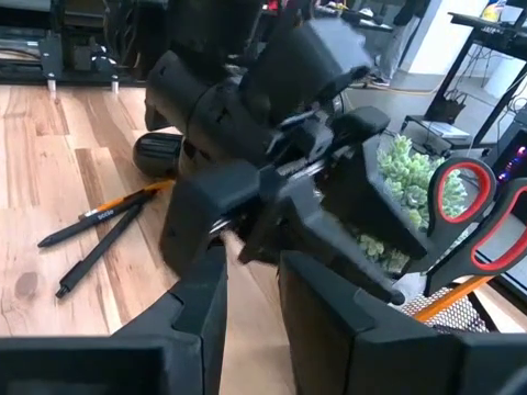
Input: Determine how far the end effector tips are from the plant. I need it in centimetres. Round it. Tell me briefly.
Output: 25 centimeters.
